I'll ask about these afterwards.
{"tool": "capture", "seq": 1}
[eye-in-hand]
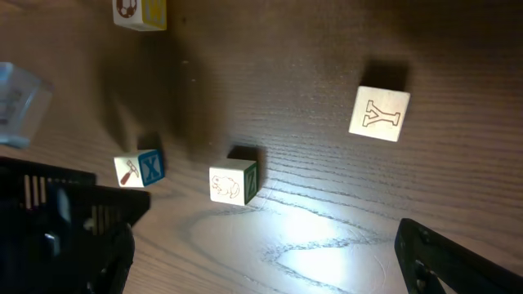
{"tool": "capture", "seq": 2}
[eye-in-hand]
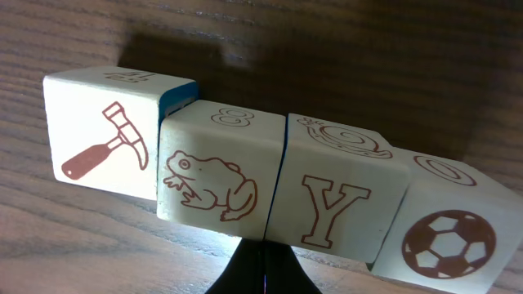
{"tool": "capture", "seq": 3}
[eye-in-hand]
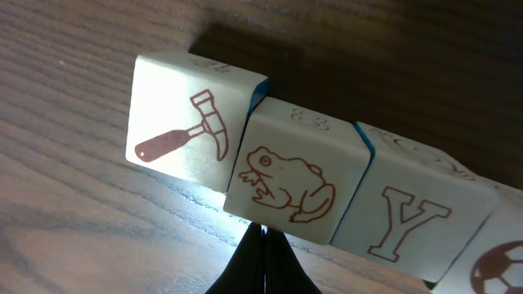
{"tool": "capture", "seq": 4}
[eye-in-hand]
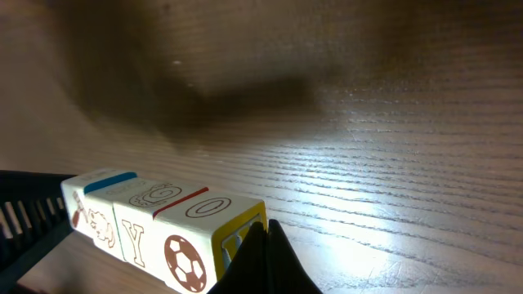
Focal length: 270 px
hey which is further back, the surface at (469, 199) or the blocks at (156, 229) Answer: The surface at (469, 199), it's more distant.
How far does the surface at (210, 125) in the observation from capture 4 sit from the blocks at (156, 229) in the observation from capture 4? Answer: The distance is about 9.5 centimeters.
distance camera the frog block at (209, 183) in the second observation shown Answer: That's 6.7 centimeters.
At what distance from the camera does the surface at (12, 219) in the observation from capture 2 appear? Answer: It's roughly 11.9 centimeters from the lens.
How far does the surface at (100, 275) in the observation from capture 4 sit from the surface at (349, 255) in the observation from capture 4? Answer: Somewhere around 30.3 centimeters.
